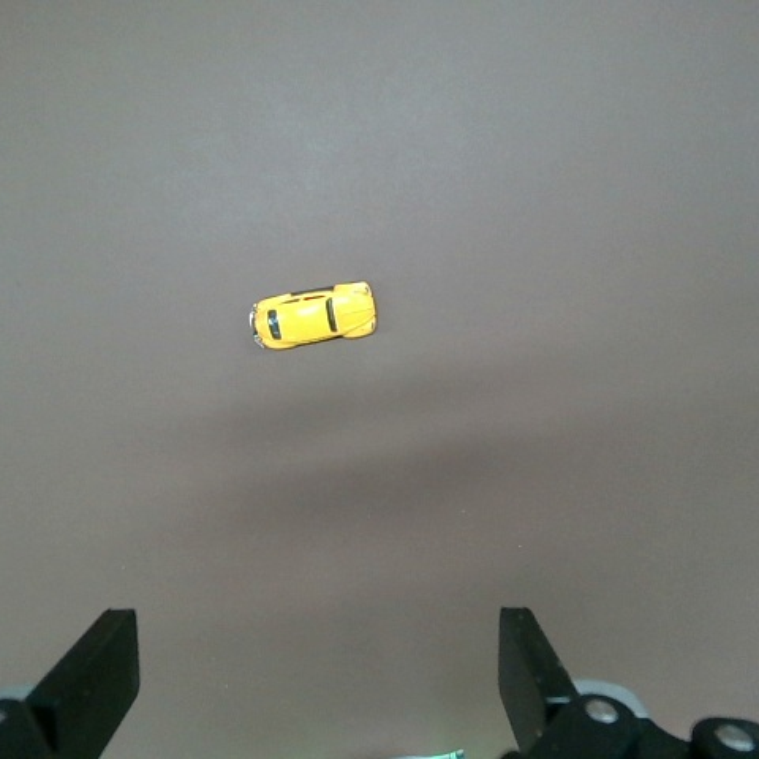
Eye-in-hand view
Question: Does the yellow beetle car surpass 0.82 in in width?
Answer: Yes

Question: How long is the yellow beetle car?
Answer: 4.3 in

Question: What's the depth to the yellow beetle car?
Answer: 20.5 in

